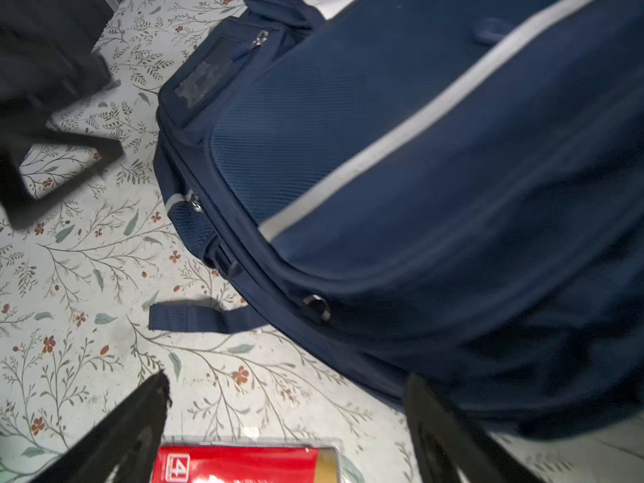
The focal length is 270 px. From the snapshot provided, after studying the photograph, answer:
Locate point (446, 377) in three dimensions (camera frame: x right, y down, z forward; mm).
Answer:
(63, 66, 151)

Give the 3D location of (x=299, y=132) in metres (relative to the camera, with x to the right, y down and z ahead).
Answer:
(-0.014, -0.059, 0.155)

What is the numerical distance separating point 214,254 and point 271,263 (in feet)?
0.441

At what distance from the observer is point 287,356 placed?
0.252 meters

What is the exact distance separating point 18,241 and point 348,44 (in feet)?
1.616

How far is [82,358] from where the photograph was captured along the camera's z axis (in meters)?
0.274

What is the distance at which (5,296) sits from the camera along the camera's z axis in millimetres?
309

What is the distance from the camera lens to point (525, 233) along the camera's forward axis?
0.140 meters

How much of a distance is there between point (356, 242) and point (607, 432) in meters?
0.230

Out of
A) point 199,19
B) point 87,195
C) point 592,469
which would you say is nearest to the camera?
point 592,469

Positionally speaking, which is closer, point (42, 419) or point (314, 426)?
point (314, 426)

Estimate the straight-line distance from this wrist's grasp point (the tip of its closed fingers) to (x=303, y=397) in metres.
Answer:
0.165

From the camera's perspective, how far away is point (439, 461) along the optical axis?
0.284ft

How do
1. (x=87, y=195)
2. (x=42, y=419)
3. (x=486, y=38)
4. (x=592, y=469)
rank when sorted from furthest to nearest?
(x=87, y=195) → (x=42, y=419) → (x=592, y=469) → (x=486, y=38)

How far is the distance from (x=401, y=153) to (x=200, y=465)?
10.80 inches

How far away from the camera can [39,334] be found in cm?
28.8

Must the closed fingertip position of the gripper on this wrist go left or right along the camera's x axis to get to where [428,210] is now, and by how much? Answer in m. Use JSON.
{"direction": "right", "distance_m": 0.059}

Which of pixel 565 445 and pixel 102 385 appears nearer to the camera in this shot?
pixel 565 445

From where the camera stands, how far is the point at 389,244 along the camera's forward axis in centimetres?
12.2

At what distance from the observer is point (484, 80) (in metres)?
0.145

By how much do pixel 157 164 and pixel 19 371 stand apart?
0.278 m

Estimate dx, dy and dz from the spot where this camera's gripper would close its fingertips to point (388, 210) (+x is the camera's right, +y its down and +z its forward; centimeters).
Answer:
(4.2, -6.1, 3.3)

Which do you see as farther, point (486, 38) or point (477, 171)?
point (486, 38)

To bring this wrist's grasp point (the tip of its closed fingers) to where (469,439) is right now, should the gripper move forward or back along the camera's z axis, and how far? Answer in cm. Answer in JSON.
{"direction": "back", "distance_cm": 2.3}

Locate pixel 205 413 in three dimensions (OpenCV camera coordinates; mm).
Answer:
(-108, 150, 243)

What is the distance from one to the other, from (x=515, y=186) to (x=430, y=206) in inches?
1.48

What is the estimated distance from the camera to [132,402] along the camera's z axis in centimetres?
7.2
